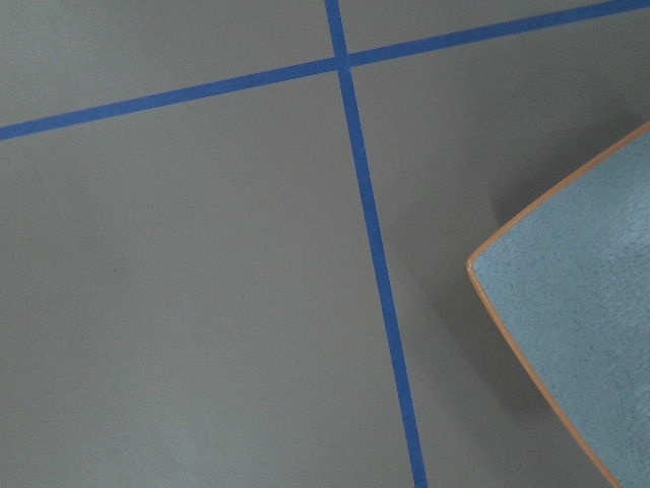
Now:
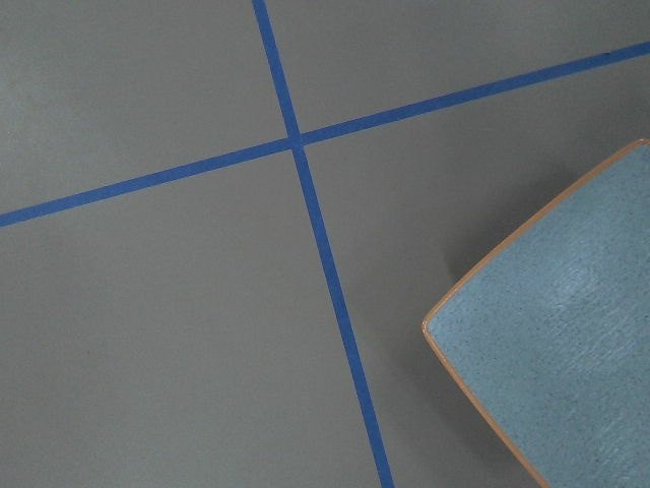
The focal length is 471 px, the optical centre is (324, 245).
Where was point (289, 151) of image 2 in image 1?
[335, 73]
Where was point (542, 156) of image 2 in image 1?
[608, 97]
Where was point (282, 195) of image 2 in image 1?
[324, 120]
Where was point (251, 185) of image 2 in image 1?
[291, 107]
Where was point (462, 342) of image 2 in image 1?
[507, 285]
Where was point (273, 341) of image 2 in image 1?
[304, 272]
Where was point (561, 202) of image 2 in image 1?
[629, 144]
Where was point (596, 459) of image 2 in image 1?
[632, 415]
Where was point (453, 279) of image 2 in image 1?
[499, 222]
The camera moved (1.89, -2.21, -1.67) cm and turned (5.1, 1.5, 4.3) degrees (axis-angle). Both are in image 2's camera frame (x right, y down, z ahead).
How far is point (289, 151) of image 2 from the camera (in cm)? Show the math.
Match in image 1: (335, 73)
Lens distortion: small
Without the rotation = (335, 73) rotated by (-5.1, -1.5, -4.3) degrees = (312, 119)
Parallax in y = 119 - 151 = -32 px
Pixels from centre = 119 - 245 = -126 px
Depth = (focal length * move down - pixels from centre * move ahead) / parallax = (471 * (-2.21) - (-126) * (-1.67)) / (-32) = (-1040.91 - 210.42) / (-32) = -1251.33 / (-32) = 39.1 cm
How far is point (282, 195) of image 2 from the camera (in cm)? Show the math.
Match in image 1: (324, 120)
Lens distortion: small
Without the rotation = (324, 120) rotated by (-5.1, -1.5, -4.3) degrees = (304, 165)
Parallax in y = 165 - 195 = -30 px
Pixels from centre = 165 - 245 = -80 px
Depth = (focal length * move down - pixels from centre * move ahead) / parallax = (471 * (-2.21) - (-80) * (-1.67)) / (-30) = (-1040.91 - 133.6) / (-30) = -1174.51 / (-30) = 39.2 cm
